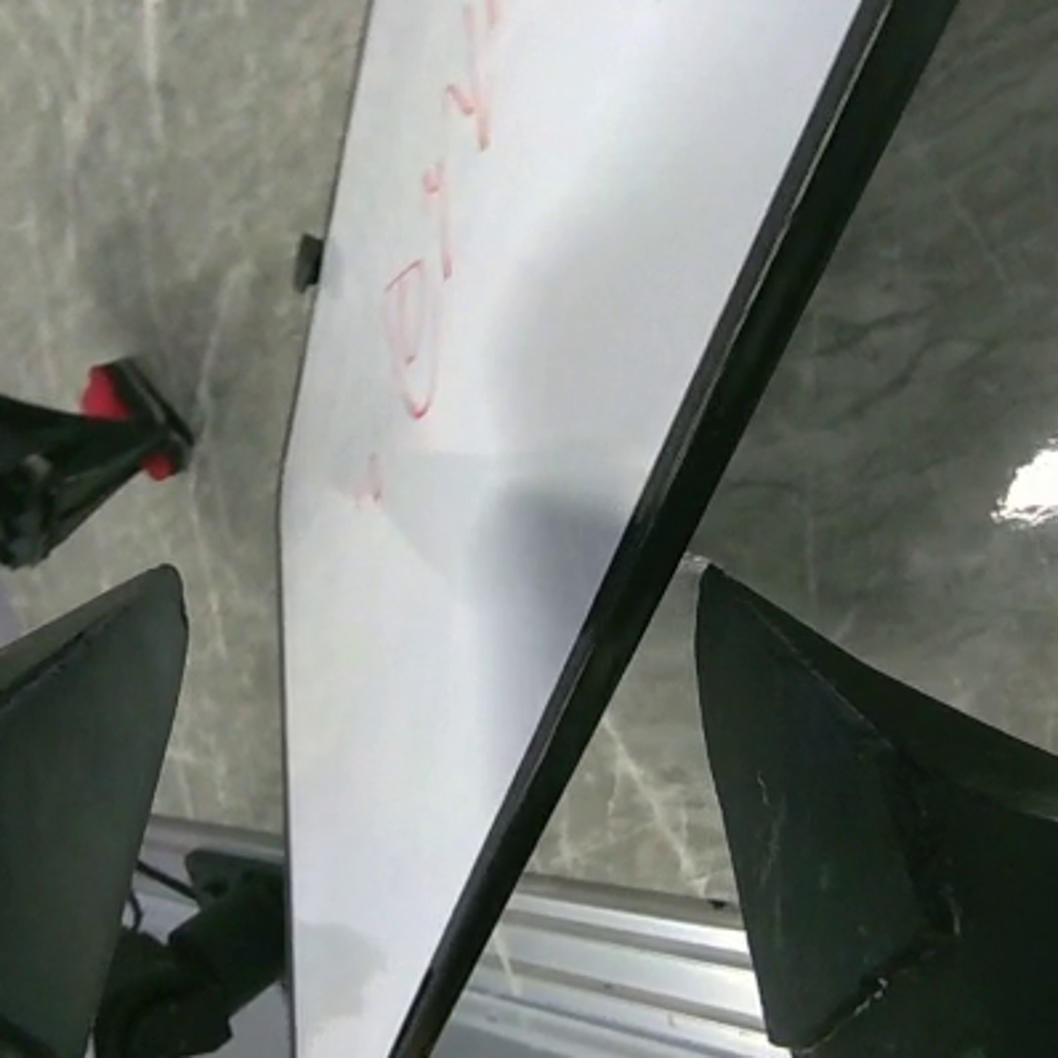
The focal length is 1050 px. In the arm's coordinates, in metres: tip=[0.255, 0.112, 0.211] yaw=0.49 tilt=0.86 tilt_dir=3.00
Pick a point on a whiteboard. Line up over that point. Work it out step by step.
Whiteboard: at (615, 14)
Going straight down, the gripper lands at: (496, 566)
Offset right in the picture ≈ 0.005 m
Offset up in the picture ≈ 0.077 m
Picture right, in the arm's axes = (cos(yaw), sin(yaw)) = (cos(0.49), sin(0.49)) = (0.882, 0.471)
Picture up, in the arm's axes = (-sin(yaw), cos(yaw)) = (-0.471, 0.882)
Move = offset right * picture right + offset up * picture up = 0.005 * (0.882, 0.471) + 0.077 * (-0.471, 0.882) = (-0.032, 0.070) m
New position = tip + move = (0.255, 0.112) + (-0.032, 0.070) = (0.223, 0.182) m
Length of the move = sqrt((-0.032)^2 + 0.070^2) = 0.077 m
Lined up before the move (within 0.02 m)? 0.077 >= 0.02, so no
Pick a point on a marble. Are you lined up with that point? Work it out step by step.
Marble: at (1016, 474)
Going straight down, the gripper lands at: (496, 566)
Offset right in the picture ≈ 0.021 m
Offset up in the picture ≈ -0.039 m (measured parallel to the ground, though from here the point appears above the landing spot)
Picture right, in the arm's axes = (cos(yaw), sin(yaw)) = (cos(0.49), sin(0.49)) = (0.882, 0.471)
Picture up, in the arm's axes = (-sin(yaw), cos(yaw)) = (-0.471, 0.882)
Move = offset right * picture right + offset up * picture up = 0.021 * (0.882, 0.471) + (-0.039) * (-0.471, 0.882) = (0.037, -0.025) m
New position = tip + move = (0.255, 0.112) + (0.037, -0.025) = (0.292, 0.087) m
Length of the move = sqrt(0.037^2 + (-0.025)^2) = 0.045 m
Lined up (within 0.02 m)? 0.045 >= 0.02, so no
